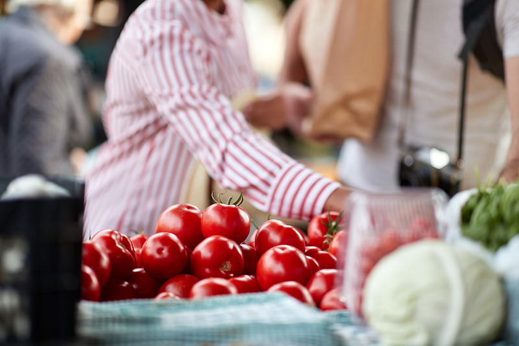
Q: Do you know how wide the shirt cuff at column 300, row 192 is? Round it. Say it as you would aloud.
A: twelve centimetres
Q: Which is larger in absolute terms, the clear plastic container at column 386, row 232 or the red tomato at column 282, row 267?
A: the clear plastic container
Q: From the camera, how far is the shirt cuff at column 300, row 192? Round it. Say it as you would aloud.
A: one hundred thirty-five centimetres
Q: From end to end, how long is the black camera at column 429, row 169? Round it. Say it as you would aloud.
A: fourteen centimetres
